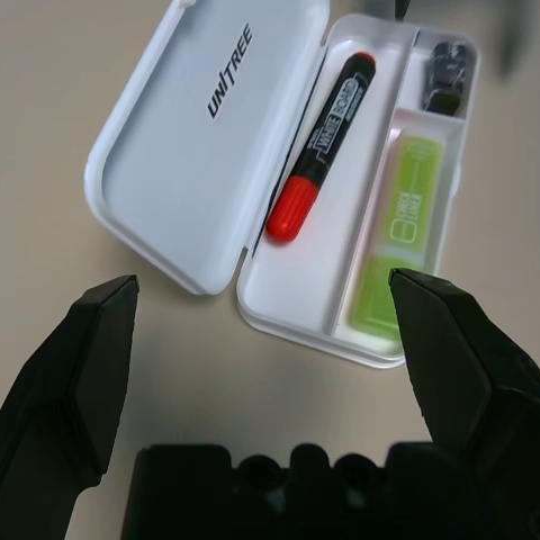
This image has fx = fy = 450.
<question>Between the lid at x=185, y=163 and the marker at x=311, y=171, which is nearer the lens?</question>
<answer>The lid</answer>
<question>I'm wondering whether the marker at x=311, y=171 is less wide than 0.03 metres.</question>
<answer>Yes</answer>
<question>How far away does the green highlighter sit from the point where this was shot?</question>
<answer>0.21 metres</answer>
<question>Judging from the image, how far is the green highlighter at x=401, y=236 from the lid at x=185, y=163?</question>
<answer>0.11 metres</answer>
